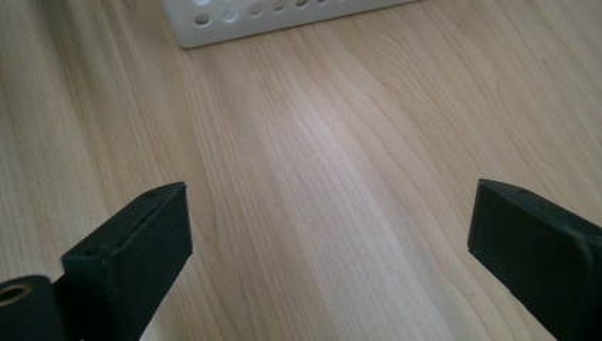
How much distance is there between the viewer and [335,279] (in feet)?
0.511

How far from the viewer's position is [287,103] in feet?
0.607

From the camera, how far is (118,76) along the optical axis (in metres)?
0.165

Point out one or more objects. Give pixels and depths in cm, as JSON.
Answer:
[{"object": "basket wall", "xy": [270, 14], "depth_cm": 18.8}]

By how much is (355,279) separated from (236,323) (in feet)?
0.203

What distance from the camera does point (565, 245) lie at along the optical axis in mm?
61

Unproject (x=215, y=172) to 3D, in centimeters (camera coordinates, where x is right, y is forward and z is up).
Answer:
(-4.4, 16.0, -0.1)

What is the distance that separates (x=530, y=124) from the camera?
0.760 feet

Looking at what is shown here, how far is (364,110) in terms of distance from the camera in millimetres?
197

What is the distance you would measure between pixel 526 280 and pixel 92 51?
0.690 feet

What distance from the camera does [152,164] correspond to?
0.504 ft

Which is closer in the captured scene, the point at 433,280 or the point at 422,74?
the point at 433,280

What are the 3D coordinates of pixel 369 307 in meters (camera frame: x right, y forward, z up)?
(0.035, 0.155, -0.069)

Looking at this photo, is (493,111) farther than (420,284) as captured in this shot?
Yes

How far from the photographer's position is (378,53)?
0.712 feet

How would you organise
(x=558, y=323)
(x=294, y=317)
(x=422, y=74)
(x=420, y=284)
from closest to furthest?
(x=558, y=323)
(x=294, y=317)
(x=420, y=284)
(x=422, y=74)

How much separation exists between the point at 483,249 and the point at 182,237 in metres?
0.082

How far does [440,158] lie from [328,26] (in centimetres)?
11.7
